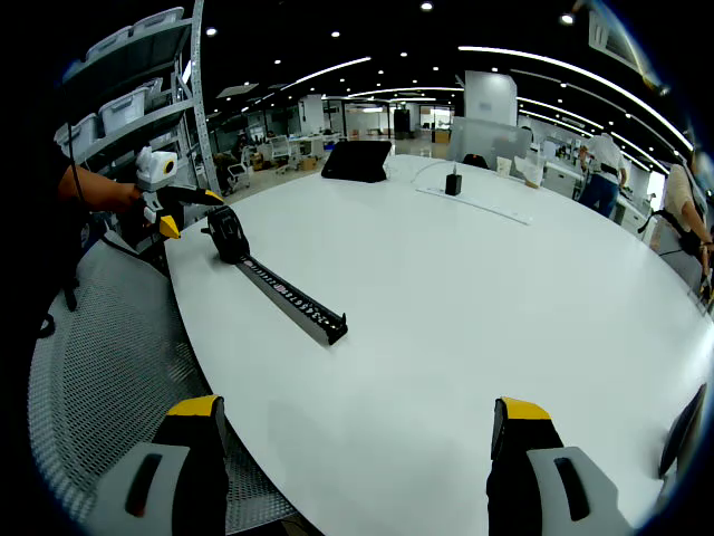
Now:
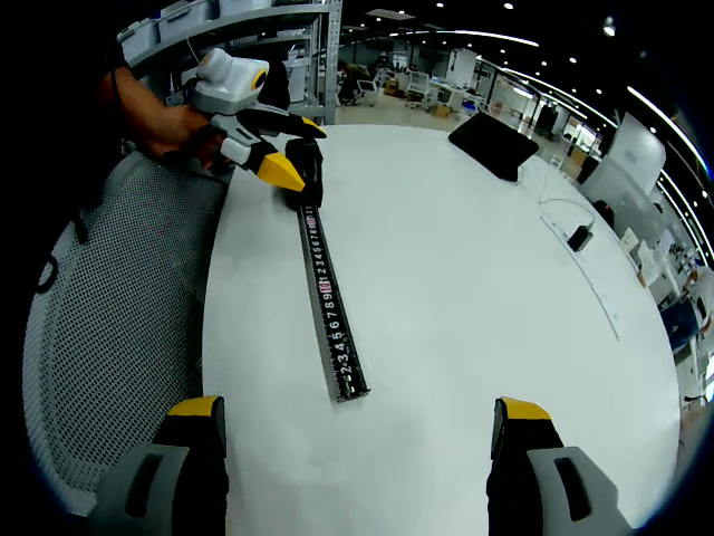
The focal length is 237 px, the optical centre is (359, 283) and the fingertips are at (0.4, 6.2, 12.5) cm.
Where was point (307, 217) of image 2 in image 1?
[244, 262]
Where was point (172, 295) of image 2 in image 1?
[158, 354]
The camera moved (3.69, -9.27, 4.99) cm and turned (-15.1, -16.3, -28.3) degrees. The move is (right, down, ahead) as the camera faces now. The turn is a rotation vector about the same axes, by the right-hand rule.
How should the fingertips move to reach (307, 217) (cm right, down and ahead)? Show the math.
Match in image 1: (244, 262)
Lens distortion: too large to triangulate
Depth ≈ 27.1 cm
Right of the camera ≈ -6.2 cm
Down from the camera ≈ -8.0 cm
From the fingertips = (right, down, depth) - fingertips = (-6.2, -8.0, 27.1) - (0.4, 6.2, 12.5) = (-6.6, -14.2, 14.6) cm
Between the fingers? no
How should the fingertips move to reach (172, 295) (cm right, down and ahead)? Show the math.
Match in image 1: (158, 354)
Lens distortion: too large to triangulate
Depth ≈ 19.5 cm
Right of the camera ≈ -19.9 cm
Down from the camera ≈ 1.2 cm
From the fingertips = (right, down, depth) - fingertips = (-19.9, 1.2, 19.5) - (0.4, 6.2, 12.5) = (-20.3, -5.0, 7.0) cm
Between the fingers? no
